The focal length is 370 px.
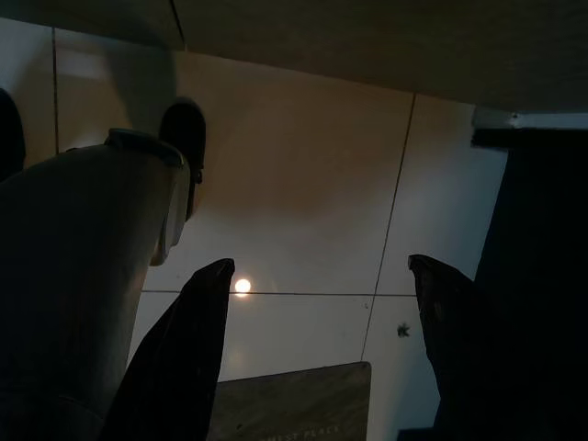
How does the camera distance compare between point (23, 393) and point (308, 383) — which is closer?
point (23, 393)

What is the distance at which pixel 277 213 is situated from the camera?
0.630 m

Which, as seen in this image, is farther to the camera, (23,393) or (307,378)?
(307,378)

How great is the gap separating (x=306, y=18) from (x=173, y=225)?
0.201 m

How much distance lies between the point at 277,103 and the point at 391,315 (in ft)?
1.532

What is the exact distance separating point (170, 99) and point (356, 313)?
19.85 inches

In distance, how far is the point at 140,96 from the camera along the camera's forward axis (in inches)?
20.74

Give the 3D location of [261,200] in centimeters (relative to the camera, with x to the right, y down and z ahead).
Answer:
(-5.5, -2.3, 61.4)

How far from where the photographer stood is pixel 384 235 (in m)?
0.692

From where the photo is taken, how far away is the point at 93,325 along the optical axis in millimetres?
108

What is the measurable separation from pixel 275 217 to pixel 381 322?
315mm

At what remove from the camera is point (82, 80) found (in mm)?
508

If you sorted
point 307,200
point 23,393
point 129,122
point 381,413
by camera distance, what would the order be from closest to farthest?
point 23,393 → point 129,122 → point 307,200 → point 381,413

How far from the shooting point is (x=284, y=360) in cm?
71.1

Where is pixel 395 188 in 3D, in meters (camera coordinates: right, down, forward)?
(0.183, -0.047, 0.671)

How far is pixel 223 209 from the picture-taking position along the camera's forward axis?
60.1cm

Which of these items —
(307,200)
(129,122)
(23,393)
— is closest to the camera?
(23,393)

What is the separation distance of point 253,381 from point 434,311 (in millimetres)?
686

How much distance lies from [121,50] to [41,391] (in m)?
0.530

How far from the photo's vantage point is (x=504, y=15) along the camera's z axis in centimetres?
24.0

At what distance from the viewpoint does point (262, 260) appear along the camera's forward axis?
25.57 inches

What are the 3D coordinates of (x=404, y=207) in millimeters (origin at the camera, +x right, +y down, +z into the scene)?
(203, -14, 684)
